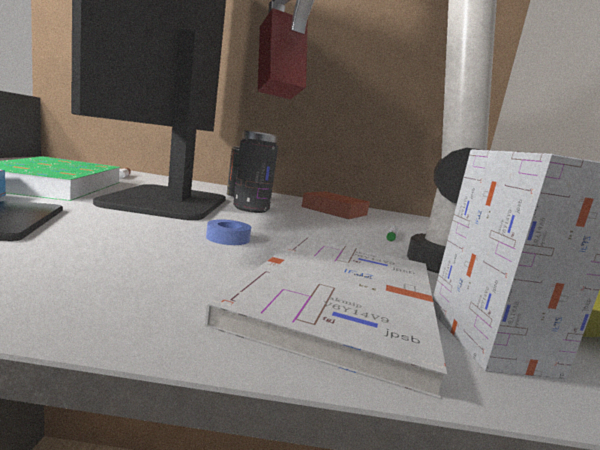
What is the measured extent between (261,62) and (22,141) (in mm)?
714

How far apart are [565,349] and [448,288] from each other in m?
0.092

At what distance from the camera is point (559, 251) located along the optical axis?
0.237 m

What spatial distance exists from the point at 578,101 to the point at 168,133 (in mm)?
2523

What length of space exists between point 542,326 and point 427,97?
751mm

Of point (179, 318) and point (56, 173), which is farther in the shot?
point (56, 173)

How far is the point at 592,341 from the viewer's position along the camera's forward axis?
13.16 inches

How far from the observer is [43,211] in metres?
0.439

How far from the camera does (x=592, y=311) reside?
0.311 metres

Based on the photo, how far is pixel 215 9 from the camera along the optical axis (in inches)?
29.06

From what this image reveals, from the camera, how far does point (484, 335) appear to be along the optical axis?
262 mm

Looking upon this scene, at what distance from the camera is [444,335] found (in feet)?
0.986

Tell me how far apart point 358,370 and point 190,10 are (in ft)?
2.037

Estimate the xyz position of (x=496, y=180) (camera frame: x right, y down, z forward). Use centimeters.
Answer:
(15.0, -3.4, 27.2)

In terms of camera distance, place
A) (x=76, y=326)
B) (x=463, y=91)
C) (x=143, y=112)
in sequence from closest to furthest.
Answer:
(x=76, y=326), (x=463, y=91), (x=143, y=112)

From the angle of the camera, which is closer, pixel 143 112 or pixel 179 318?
pixel 179 318

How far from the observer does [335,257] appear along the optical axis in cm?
40.8

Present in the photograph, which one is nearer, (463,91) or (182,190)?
(463,91)

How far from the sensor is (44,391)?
0.659 ft

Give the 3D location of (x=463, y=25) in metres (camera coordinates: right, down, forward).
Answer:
(0.197, -0.240, 0.428)

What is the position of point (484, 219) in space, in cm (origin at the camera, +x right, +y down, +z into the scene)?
(14.6, -0.4, 27.9)

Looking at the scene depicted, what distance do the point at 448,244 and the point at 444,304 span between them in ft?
0.178

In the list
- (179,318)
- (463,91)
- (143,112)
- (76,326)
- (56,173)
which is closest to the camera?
(76,326)
